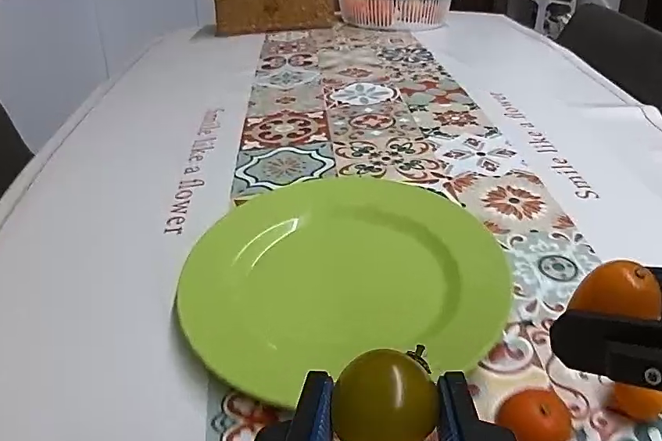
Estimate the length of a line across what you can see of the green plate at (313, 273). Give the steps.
Physical span ≈ 21.8 cm
Edges: (178, 318), (502, 251)
Apparent span = sqrt((502 - 178)^2 + (318 - 251)^2) = 331 px
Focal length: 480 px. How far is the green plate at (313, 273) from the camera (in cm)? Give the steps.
Distance = focal length * physical span / apparent span = 480 * 21.8 / 331 = 31.6 cm
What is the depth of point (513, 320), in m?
0.31
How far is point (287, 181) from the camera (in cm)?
43.2
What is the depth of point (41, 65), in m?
1.10
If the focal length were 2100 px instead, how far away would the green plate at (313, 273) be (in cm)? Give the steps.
Distance = focal length * physical span / apparent span = 2100 * 21.8 / 331 = 138.3 cm
